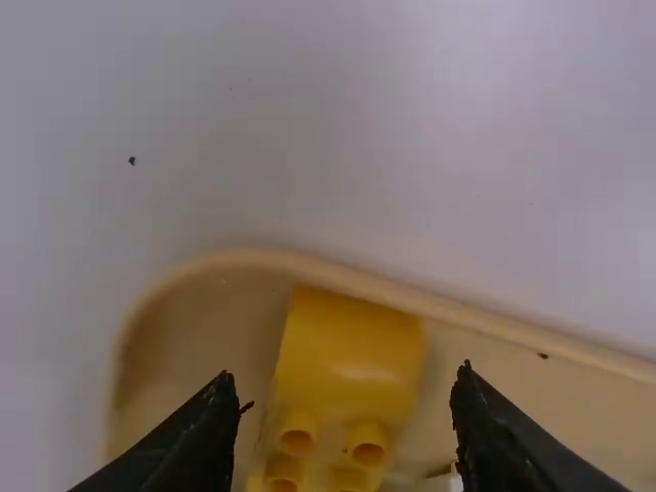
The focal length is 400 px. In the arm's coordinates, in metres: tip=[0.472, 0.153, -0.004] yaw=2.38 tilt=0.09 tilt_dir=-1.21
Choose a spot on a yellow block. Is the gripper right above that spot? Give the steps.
Yellow block: at (351, 354)
Spot straight below the gripper: (338, 395)
Gap right in the image ≈ 0.003 m
Gap up in the image ≈ 0.018 m
Image right, in the arm's axes = (cos(yaw), sin(yaw)) = (cos(2.38), sin(2.38)) = (-0.724, 0.690)
Image up, in the arm's axes = (-sin(yaw), cos(yaw)) = (-0.690, -0.724)
Move = gap right · image right + gap up · image up = 0.003 · (-0.724, 0.690) + 0.018 · (-0.690, -0.724) = (-0.015, -0.011) m
Target = tip + move = (0.472, 0.153) + (-0.015, -0.011) = (0.457, 0.142) m
Length of the move = √((-0.015)² + (-0.011)²) = 0.019 m
Lined up (within 0.02 m)? 0.019 < 0.02, so yes
